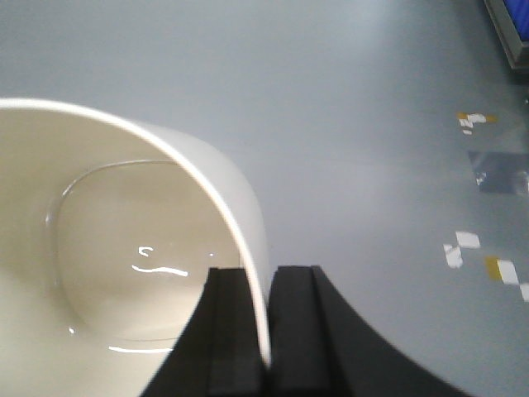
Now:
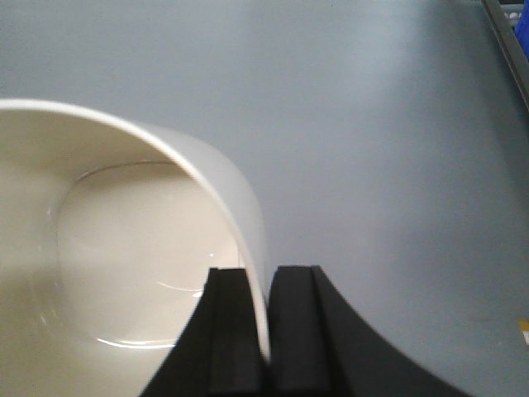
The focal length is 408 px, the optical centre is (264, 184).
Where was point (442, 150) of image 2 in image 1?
[425, 92]
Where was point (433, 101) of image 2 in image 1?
[418, 53]
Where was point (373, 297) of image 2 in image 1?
[360, 207]
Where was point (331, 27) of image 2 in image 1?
out of view
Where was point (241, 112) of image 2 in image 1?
[244, 62]
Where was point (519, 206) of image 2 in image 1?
[491, 137]
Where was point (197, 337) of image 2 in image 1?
on the gripper
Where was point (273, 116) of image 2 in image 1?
[273, 65]
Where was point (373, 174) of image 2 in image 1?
[362, 112]
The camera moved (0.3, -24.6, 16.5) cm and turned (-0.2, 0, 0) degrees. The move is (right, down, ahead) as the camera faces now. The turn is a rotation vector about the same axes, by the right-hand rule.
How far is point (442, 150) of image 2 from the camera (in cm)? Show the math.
Same point in image 1: (425, 92)
Lens distortion: small
Without the rotation = (425, 92) rotated by (0.2, 0, 0) degrees = (425, 91)
Parallax in y = 91 − 150 = -59 px
Pixels from centre = 91 − 184 = -93 px
Depth = (focal length × move down − pixels from centre × move ahead) / parallax = (408 × (-24.6) − (-93) × 16.5) / (-59) = (-10036.8 − (-1534.5)) / (-59) = -8502.3 / (-59) = 144.1 cm
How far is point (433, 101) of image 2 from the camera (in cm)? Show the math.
Same point in image 1: (418, 53)
Lens distortion: small
Without the rotation = (418, 53) rotated by (0.2, 0, 0) degrees = (418, 51)
Parallax in y = 51 − 101 = -50 px
Pixels from centre = 51 − 184 = -133 px
Depth = (focal length × move down − pixels from centre × move ahead) / parallax = (408 × (-24.6) − (-133) × 16.5) / (-50) = (-10036.8 − (-2194.5)) / (-50) = -7842.3 / (-50) = 156.8 cm
